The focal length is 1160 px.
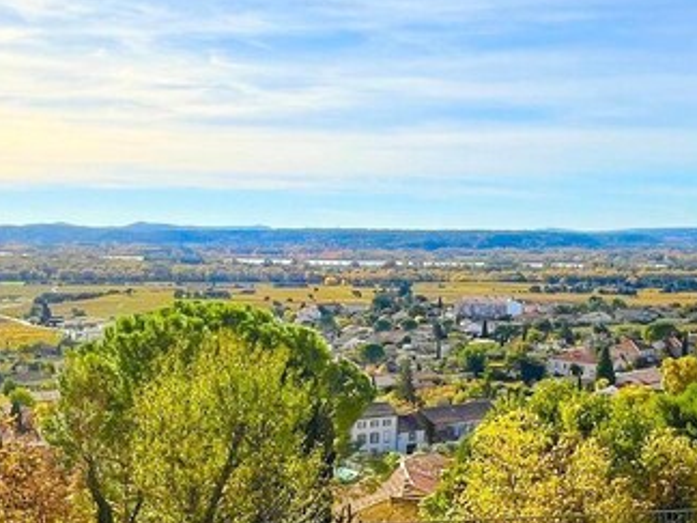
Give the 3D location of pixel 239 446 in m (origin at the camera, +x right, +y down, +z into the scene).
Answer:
(-1.70, 2.91, 18.02)

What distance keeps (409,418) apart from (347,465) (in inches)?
1242

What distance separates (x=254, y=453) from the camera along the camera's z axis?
18.1 metres

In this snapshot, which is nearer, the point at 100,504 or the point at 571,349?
the point at 100,504

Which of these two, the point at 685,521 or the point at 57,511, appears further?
the point at 57,511

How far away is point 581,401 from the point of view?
2747 cm

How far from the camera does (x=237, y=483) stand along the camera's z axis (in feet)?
59.2

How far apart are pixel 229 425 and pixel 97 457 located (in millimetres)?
4252

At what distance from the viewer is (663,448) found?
19729 millimetres

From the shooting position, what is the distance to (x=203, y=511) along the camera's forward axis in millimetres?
17769

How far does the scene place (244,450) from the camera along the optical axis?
59.2ft

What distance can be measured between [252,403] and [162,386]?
60.2 inches

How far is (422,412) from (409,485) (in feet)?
87.8

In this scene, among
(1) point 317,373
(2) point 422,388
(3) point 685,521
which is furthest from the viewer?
(2) point 422,388

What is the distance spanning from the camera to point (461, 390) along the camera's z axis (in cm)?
6948

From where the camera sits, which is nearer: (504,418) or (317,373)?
(504,418)

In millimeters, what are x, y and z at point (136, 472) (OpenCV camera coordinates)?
(-3394, 3385, 18371)

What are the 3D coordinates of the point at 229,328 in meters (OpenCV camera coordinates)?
(-2.41, 1.36, 23.31)

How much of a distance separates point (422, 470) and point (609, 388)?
13446 millimetres

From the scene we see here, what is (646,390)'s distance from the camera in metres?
42.9

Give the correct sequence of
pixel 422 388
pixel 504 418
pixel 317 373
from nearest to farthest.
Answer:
pixel 504 418 < pixel 317 373 < pixel 422 388

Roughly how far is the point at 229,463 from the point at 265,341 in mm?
5887

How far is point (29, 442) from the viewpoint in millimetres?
22504
